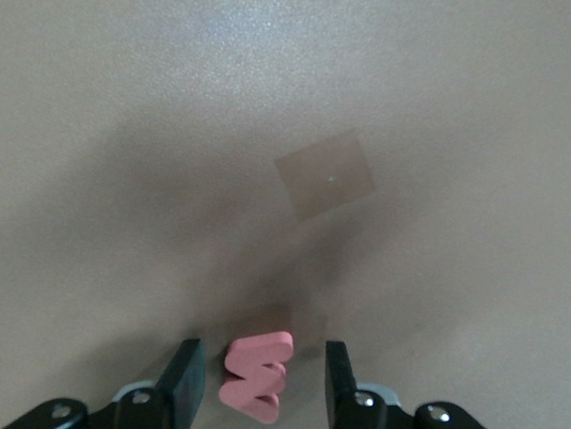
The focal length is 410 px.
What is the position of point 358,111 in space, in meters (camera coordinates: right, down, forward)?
(0.025, -0.035, 0.140)

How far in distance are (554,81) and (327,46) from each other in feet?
0.264

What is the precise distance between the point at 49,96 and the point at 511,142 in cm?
15.9

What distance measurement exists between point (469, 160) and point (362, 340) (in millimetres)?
79

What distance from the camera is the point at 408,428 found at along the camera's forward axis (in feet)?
0.356

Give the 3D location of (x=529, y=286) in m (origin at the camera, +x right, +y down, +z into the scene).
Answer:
(0.095, 0.028, 0.158)

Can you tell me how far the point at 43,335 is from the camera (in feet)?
0.510

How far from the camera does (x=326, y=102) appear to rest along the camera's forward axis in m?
0.139

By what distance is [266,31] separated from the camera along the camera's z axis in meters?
0.133

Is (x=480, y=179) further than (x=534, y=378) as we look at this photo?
No

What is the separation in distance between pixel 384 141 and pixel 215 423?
0.129 metres

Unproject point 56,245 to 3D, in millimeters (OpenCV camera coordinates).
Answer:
(-82, 11, 148)

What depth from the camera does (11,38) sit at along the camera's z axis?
132 millimetres

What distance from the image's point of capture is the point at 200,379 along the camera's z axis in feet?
0.504

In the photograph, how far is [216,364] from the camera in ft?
0.528

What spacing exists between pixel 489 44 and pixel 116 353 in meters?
0.174

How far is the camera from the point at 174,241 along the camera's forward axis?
0.149 meters

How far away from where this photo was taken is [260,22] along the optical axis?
13.3 centimetres

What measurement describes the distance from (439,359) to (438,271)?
0.038 meters

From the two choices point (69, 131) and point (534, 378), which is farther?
point (534, 378)
